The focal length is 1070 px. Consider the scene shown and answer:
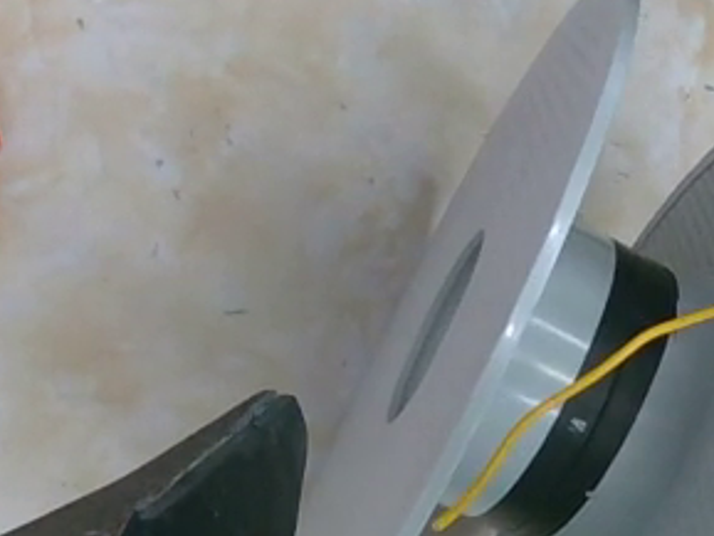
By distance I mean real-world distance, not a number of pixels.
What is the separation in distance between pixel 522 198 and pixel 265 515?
0.10 m

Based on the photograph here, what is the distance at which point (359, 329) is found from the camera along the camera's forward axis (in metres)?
0.38

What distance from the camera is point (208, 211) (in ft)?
1.24

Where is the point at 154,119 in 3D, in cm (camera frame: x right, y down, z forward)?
(-6.6, -5.0, 38.2)

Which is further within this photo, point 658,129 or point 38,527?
point 658,129

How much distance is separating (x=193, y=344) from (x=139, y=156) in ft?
0.22

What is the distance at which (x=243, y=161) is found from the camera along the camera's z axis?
383 mm

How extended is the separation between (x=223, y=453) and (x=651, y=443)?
5.66 inches

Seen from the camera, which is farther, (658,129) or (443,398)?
(658,129)

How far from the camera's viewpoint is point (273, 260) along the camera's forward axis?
1.237 ft

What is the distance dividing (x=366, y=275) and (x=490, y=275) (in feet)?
0.56

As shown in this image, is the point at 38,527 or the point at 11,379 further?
the point at 11,379

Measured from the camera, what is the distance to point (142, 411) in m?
0.36

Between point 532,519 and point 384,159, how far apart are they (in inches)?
6.83

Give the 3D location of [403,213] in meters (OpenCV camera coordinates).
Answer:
(0.018, -0.019, 0.388)

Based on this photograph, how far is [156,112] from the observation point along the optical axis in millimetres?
382

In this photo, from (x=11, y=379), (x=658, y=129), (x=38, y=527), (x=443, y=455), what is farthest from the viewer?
(x=658, y=129)

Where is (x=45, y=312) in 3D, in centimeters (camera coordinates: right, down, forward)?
(-9.6, 1.4, 36.3)

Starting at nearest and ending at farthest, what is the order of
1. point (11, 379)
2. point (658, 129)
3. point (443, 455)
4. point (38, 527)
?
point (38, 527)
point (443, 455)
point (11, 379)
point (658, 129)

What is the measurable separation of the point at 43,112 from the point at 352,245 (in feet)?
0.36

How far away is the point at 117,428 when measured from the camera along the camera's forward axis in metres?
0.36

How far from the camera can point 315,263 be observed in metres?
0.38

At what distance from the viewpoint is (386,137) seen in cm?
39.4
